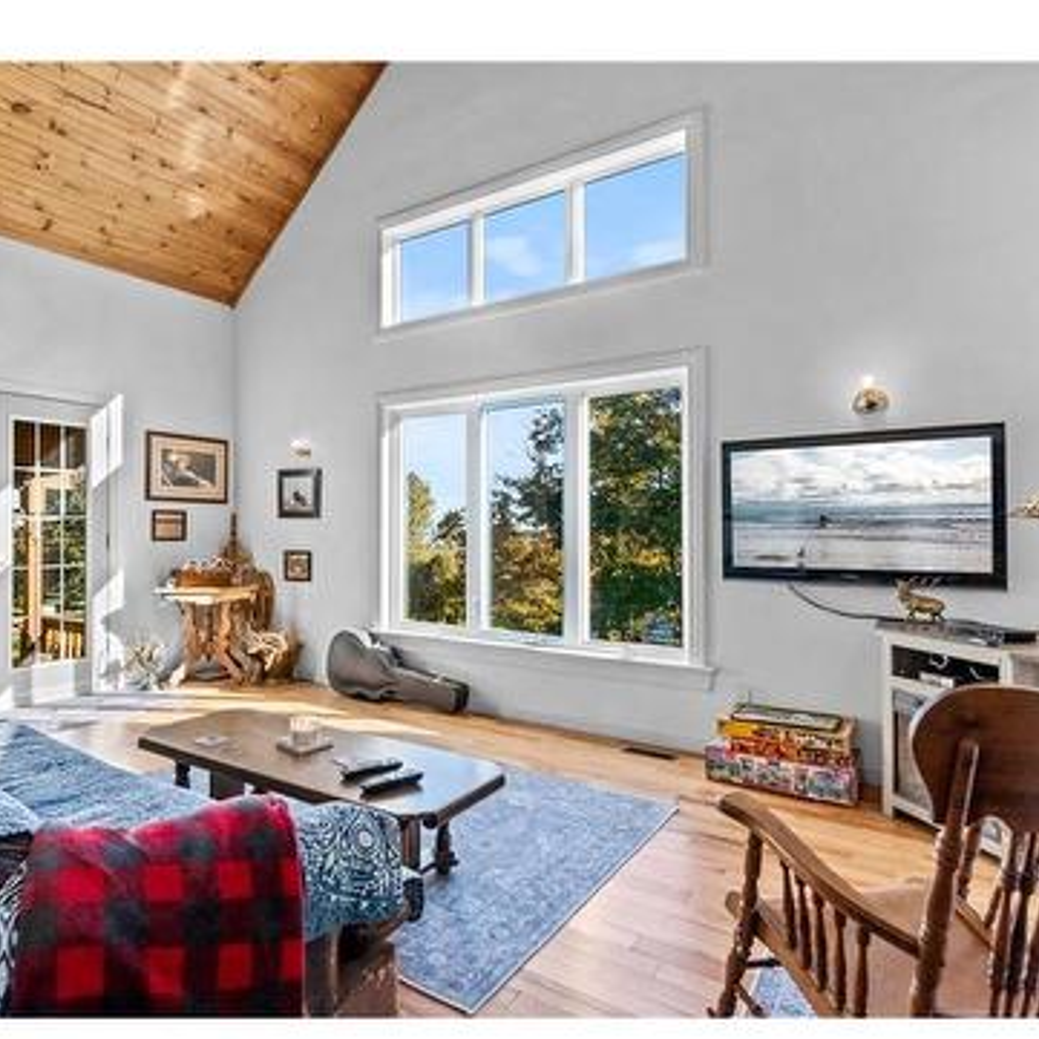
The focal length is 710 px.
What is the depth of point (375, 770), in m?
2.252
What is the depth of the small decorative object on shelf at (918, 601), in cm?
290.7
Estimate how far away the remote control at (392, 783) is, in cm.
214.6
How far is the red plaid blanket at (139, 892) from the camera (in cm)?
87.5
